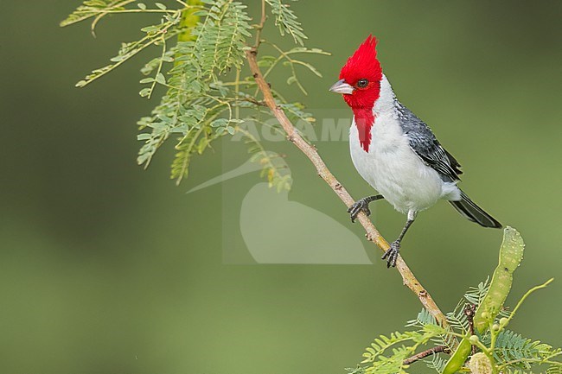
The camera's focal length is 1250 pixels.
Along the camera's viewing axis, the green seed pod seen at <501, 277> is 755 millimeters out.
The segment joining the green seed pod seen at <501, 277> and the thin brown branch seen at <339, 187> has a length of 214 millimeters.
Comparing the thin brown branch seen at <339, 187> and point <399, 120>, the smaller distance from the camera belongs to the thin brown branch seen at <339, 187>.
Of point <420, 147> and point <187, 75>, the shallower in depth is point <187, 75>.
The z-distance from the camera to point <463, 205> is 1201 millimeters.
